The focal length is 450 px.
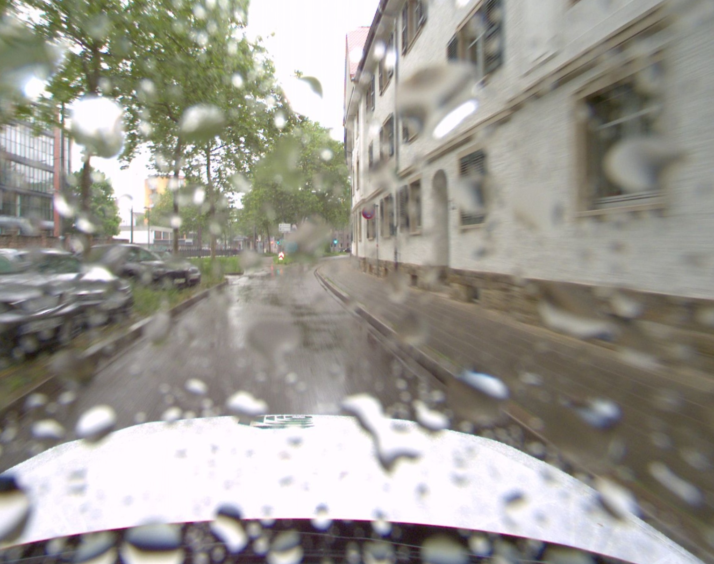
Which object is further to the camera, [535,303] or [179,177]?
[179,177]

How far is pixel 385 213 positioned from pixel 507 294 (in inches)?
422

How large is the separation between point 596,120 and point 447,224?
598cm

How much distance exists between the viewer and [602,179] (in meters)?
6.73

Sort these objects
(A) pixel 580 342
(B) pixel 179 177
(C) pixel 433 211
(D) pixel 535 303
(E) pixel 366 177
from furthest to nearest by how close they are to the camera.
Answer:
(E) pixel 366 177
(B) pixel 179 177
(C) pixel 433 211
(D) pixel 535 303
(A) pixel 580 342

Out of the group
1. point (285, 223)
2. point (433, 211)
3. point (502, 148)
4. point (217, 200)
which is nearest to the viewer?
point (502, 148)

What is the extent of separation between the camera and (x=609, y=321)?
6.63 m

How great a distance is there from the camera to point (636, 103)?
610 centimetres

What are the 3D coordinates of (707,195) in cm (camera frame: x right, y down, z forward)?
(330, -86, 508)

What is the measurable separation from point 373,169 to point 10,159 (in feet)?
128

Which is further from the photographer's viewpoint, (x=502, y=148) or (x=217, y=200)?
(x=217, y=200)

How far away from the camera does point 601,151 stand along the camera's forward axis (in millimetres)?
6731

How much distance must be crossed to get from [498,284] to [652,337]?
3627 mm

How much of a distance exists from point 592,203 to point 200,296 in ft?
32.6

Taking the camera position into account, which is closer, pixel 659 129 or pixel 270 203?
pixel 659 129

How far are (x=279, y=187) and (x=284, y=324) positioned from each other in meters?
47.1

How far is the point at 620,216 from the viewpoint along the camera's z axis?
6.17 meters

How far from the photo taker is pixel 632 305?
19.7 feet

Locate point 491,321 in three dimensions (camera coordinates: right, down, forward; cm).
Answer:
(210, 60, 808)

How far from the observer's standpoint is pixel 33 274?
15.8 ft

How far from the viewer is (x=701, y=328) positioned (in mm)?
5167

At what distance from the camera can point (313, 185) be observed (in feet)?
187

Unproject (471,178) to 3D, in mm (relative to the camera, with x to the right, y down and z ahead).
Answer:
(2374, -2238, 10314)
